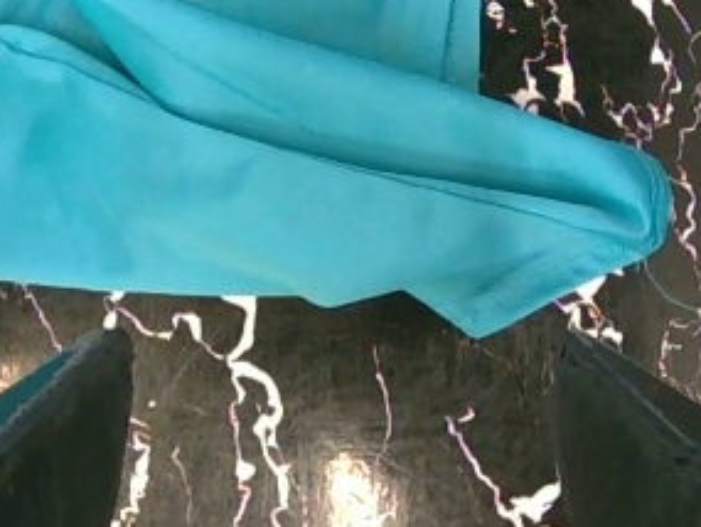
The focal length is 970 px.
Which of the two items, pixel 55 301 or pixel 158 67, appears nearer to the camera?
pixel 158 67

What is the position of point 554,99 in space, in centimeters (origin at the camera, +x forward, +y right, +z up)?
(36.1, 7.7, 6.2)

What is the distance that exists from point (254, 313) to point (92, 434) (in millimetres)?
236

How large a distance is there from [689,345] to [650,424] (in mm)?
282

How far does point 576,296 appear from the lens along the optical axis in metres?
0.365

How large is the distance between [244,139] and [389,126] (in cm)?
4.9

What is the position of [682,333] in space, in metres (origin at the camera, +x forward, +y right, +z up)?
(0.367, 0.126, -0.026)

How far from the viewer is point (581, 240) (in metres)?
0.335

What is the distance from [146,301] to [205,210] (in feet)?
0.164

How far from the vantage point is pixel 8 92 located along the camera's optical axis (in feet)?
1.124

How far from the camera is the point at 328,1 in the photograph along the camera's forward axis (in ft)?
1.149

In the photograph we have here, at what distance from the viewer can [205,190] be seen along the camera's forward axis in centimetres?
33.2

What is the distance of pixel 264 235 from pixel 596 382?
8.76 inches

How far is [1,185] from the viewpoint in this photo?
35.1cm

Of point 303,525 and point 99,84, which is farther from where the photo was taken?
point 303,525

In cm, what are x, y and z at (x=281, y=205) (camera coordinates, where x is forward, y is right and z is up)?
(33.1, -2.4, 2.0)

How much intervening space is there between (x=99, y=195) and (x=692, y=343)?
227mm

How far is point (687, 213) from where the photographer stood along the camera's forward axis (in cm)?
36.4

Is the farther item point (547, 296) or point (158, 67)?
point (547, 296)

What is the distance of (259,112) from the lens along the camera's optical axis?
1.069 ft

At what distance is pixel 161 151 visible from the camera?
331mm
